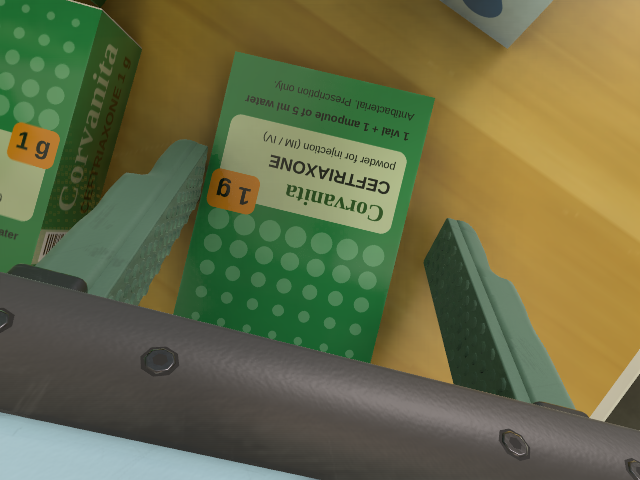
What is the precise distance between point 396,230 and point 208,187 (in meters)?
0.063

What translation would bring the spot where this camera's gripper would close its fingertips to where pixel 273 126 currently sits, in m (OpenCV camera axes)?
(-0.016, -0.026, -0.005)

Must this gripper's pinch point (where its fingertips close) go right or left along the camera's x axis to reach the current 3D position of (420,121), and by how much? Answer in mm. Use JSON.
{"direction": "right", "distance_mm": 32}

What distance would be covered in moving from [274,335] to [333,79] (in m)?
0.086

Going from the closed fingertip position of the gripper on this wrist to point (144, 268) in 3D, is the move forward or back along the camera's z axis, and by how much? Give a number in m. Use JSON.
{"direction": "back", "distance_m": 0.052}

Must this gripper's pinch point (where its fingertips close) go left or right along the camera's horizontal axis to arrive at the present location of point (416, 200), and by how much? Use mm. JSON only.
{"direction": "right", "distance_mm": 37}

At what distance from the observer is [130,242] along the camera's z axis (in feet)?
0.310

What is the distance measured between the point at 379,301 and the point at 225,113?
0.080m

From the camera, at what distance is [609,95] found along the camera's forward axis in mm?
176

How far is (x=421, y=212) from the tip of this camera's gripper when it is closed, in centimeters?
4.7

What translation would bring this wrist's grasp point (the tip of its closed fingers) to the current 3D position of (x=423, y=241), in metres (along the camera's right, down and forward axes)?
(0.040, 0.012, 0.026)

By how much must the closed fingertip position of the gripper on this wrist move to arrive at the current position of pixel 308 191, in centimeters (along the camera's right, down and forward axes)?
(-0.5, -0.5, -0.5)

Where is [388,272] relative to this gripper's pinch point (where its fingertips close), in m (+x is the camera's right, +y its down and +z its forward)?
(0.021, 0.022, -0.005)

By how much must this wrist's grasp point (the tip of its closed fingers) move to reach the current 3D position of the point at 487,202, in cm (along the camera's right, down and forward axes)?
(6.5, -0.4, 2.5)

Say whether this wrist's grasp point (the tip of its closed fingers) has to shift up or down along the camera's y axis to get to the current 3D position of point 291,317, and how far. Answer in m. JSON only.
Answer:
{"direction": "down", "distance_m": 0.036}

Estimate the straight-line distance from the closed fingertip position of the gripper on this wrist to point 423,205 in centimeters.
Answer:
4.7

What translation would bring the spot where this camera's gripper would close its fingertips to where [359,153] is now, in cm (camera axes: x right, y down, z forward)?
(1.2, -1.7, -0.5)

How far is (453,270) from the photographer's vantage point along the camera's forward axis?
0.445 feet

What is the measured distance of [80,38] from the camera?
0.149 metres

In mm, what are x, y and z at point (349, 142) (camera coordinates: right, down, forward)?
(10, -32, 147)
